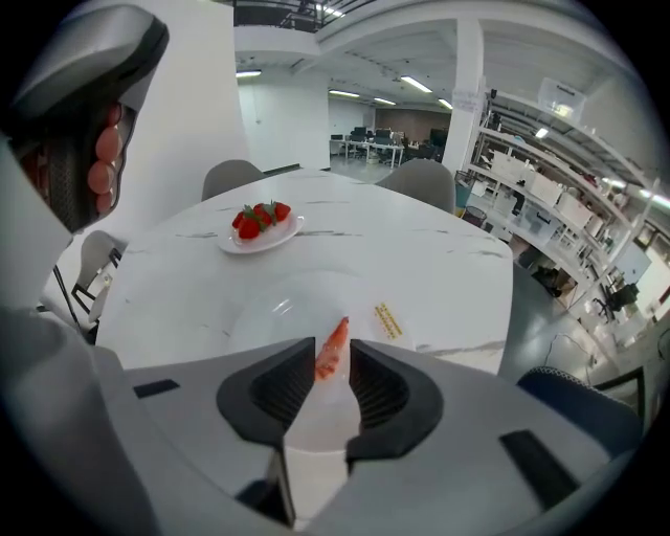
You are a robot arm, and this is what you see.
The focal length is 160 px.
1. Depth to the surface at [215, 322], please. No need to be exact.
Roughly 14 centimeters.
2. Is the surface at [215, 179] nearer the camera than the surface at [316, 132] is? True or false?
True
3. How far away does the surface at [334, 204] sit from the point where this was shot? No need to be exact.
The depth is 32 centimeters.
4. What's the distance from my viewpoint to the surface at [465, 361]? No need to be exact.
The surface at [465, 361] sits about 11 centimeters away.
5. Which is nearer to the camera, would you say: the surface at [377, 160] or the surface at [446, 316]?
The closer one is the surface at [446, 316].
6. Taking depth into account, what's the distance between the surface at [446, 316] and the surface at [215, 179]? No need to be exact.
About 100 centimeters apart.
